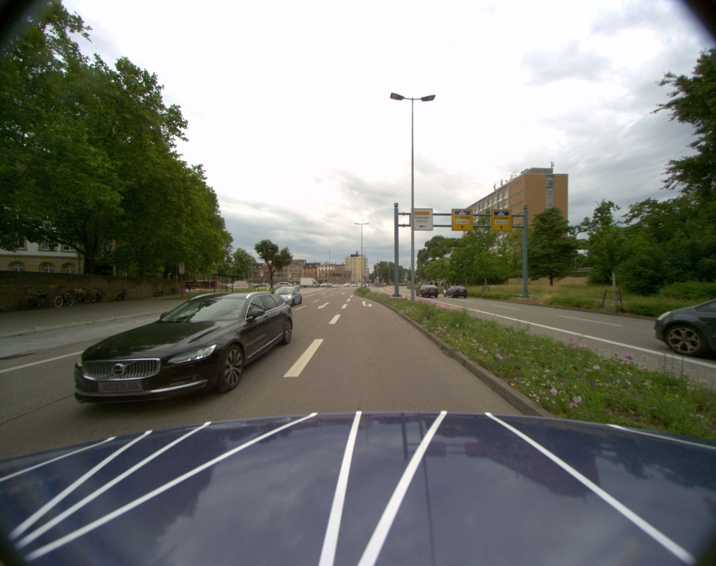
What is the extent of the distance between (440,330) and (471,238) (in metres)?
46.2

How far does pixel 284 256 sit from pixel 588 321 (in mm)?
53996

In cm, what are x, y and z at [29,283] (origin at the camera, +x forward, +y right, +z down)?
(1447, -1899, -12)

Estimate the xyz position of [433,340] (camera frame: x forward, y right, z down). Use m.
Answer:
(6.61, 1.96, 1.44)

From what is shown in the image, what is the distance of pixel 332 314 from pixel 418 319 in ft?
20.5

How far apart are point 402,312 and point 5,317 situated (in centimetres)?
1924

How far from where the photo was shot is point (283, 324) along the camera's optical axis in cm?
630

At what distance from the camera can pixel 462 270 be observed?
53.0 meters

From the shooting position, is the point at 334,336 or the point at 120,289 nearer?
the point at 334,336

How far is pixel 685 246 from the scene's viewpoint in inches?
740

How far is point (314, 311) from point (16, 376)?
1149cm

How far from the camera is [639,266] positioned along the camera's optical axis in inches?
787

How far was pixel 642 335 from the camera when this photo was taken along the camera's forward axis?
801cm

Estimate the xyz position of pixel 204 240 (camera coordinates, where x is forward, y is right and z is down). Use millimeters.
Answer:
(26214, -16187, -4724)

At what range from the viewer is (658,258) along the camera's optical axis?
1911cm

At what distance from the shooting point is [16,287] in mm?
13815

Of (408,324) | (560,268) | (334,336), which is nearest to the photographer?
(334,336)

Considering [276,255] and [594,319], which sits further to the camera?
[276,255]

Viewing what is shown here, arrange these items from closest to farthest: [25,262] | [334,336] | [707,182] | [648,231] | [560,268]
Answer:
[334,336] < [707,182] < [648,231] < [560,268] < [25,262]

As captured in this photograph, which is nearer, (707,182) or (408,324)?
(408,324)

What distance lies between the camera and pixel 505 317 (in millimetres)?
12038

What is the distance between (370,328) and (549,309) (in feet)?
43.9

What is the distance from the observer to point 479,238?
50.3 m
